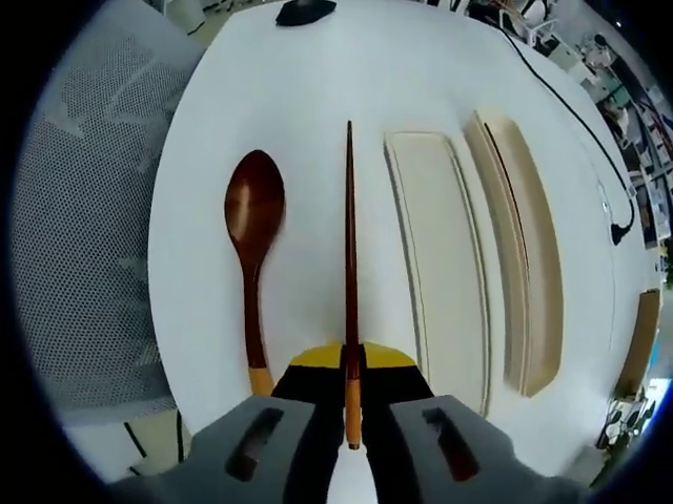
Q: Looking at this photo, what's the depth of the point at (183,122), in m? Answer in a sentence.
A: Along the camera's viewing axis, the point at (183,122) is 0.147 m out.
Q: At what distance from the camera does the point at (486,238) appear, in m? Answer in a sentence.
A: The camera sees the point at (486,238) at a depth of 0.142 m.
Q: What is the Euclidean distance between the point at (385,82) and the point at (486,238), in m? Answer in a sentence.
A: In the real scene, the point at (385,82) and the point at (486,238) are separated by 0.163 m, point to point.
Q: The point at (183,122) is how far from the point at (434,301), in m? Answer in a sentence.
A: In the real scene, the point at (434,301) and the point at (183,122) are separated by 0.267 m, point to point.
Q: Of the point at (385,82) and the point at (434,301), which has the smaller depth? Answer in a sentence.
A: Of the point at (385,82) and the point at (434,301), the shallower in depth is the point at (434,301).
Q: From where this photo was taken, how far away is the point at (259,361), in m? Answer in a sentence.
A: The camera's distance to the point at (259,361) comes out to 0.113 m.
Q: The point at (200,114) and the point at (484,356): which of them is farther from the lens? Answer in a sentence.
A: Of the point at (200,114) and the point at (484,356), the one farther from the camera is the point at (200,114).
